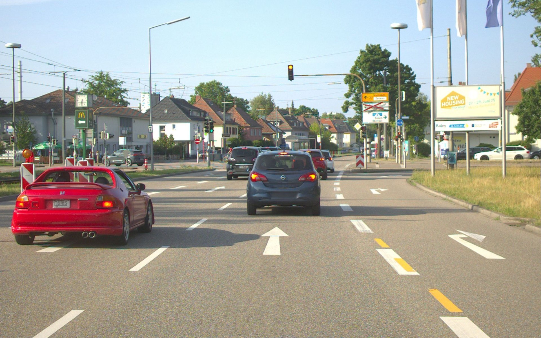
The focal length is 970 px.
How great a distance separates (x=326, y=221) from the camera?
20.0 metres

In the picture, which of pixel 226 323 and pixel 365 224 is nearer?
pixel 226 323

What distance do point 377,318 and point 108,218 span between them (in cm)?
615

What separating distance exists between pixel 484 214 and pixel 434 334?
606 inches

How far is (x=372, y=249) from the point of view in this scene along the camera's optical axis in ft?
47.8

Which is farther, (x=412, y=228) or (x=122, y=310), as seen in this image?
(x=412, y=228)

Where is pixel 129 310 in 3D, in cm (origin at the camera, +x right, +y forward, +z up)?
(-129, 896, -134)

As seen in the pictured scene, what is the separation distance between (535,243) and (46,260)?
7.96 m

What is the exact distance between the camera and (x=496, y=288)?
1069 cm

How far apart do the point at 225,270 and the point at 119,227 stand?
2.75 metres

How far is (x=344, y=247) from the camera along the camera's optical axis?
15.1m

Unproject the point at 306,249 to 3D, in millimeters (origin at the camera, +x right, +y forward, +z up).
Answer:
(567, 14459, -1257)

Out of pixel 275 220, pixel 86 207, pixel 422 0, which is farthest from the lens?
pixel 422 0

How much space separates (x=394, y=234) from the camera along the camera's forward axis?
1732cm

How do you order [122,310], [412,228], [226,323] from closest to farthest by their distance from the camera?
[226,323], [122,310], [412,228]

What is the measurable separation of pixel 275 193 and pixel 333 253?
723 centimetres

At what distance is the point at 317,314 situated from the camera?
8877mm

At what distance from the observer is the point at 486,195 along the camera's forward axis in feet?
94.9

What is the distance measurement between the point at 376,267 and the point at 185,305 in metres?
3.84

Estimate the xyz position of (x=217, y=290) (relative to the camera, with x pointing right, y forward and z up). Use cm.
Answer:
(-55, 1021, -132)

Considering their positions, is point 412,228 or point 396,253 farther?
point 412,228

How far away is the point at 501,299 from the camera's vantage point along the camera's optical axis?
9938 millimetres

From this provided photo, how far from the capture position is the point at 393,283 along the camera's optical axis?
11.0 metres
